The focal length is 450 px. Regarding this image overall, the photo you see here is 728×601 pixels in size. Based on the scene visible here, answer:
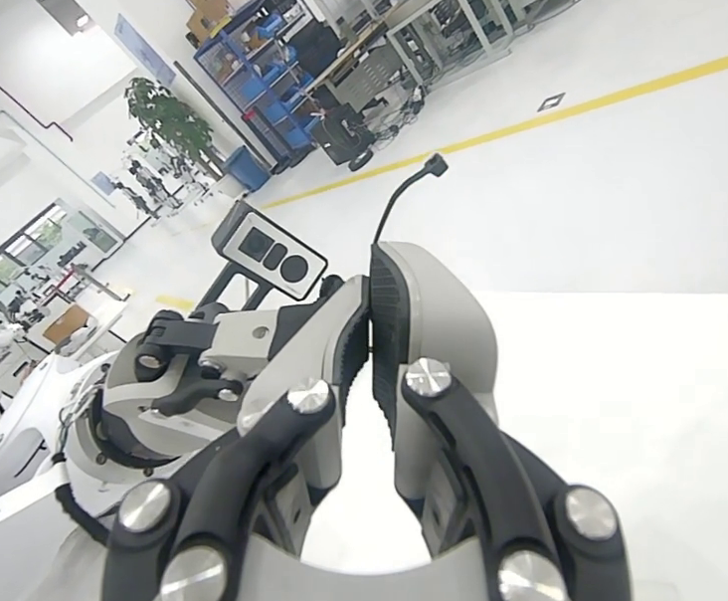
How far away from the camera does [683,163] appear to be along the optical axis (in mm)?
1482

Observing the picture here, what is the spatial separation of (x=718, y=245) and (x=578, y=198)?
1.868 feet

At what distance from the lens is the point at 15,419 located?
265 millimetres

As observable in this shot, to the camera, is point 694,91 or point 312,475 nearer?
point 312,475

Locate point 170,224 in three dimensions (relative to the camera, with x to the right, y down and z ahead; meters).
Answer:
(-2.669, -1.075, 6.073)

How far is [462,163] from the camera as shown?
2557 millimetres

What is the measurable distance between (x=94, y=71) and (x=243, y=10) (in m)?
3.132

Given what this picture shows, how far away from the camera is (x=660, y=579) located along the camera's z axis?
283mm

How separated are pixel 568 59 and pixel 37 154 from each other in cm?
685.4

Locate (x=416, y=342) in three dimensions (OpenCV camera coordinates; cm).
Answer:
(1.2, 0.9, 9.9)

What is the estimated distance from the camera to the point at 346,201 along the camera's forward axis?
11.122ft

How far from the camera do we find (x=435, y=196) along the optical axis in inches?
98.56

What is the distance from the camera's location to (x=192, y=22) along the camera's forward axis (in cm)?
451.8

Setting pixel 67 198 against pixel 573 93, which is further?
pixel 67 198

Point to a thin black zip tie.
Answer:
(400,193)

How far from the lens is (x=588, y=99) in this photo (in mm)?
2139

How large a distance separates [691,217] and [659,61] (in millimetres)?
1112

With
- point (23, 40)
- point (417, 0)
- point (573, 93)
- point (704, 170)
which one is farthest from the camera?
point (23, 40)
